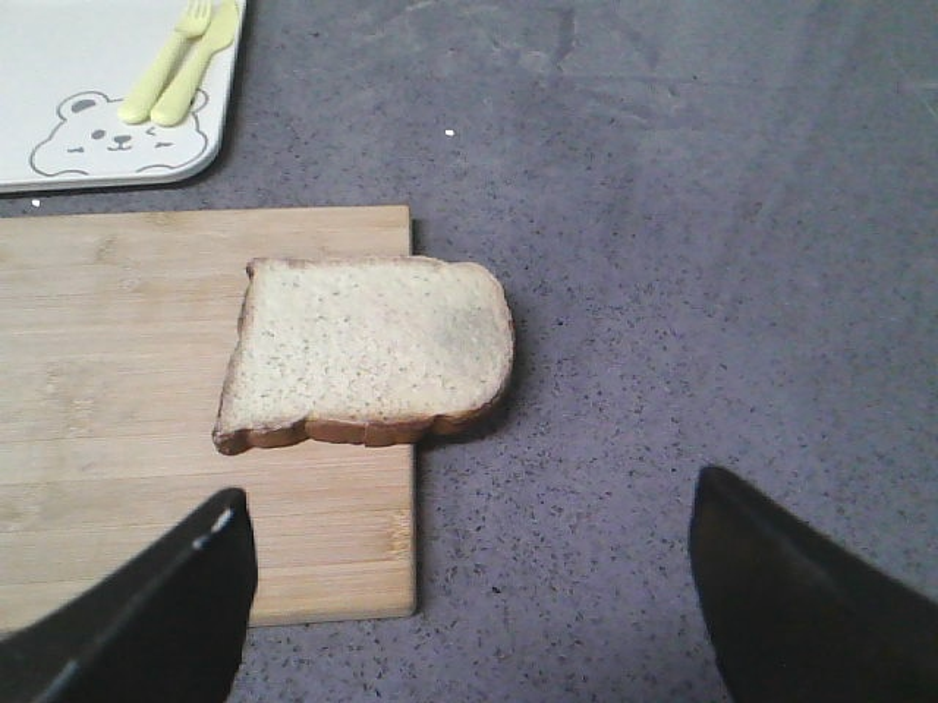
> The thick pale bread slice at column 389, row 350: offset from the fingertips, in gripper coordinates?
Left 1.6 in, down 2.4 in, forward 9.0 in
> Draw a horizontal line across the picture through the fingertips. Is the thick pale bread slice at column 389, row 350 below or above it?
Above
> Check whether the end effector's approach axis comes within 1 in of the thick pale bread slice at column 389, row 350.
No
